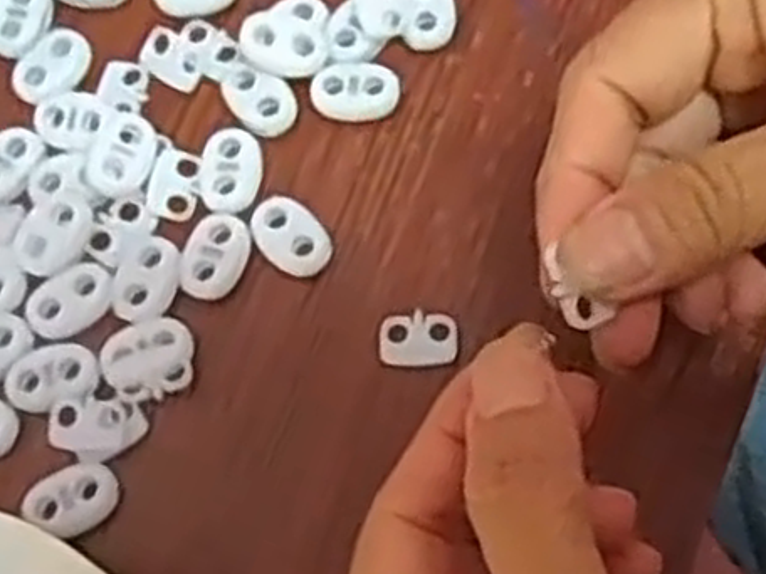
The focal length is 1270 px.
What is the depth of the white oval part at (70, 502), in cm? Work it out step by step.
Opposite edges: (21, 502), (119, 501)
Actual span ≈ 2.3 cm
Apparent span = sqrt((119 - 21)^2 + (502 - 501)^2) = 98 px
Depth = focal length * actual span / apparent span = 1270 * 2.3 / 98 = 29.8 cm
